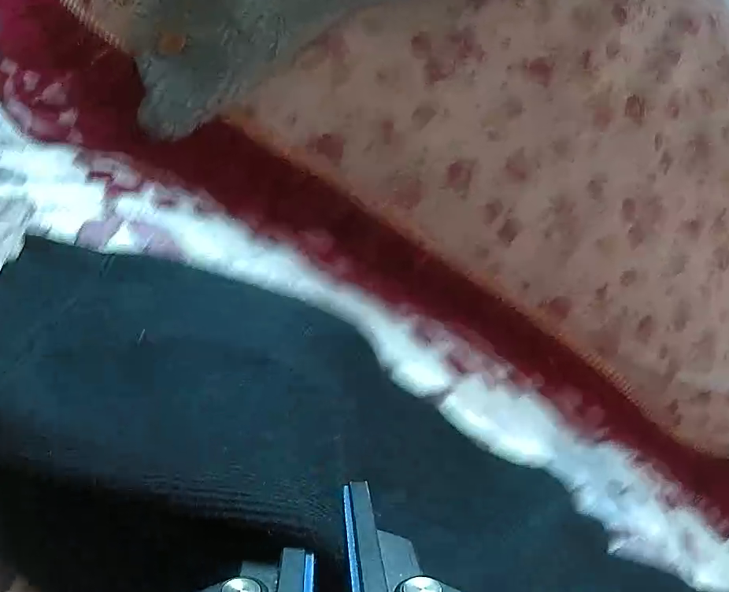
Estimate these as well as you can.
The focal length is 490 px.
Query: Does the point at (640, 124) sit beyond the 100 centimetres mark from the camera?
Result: Nope
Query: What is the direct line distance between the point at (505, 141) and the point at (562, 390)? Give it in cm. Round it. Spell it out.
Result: Twenty-three centimetres
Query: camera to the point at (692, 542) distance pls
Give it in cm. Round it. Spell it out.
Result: Thirty-six centimetres
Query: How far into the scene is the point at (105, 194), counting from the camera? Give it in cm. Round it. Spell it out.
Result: Thirty centimetres
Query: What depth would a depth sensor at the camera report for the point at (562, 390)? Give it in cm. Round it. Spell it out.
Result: Forty-two centimetres
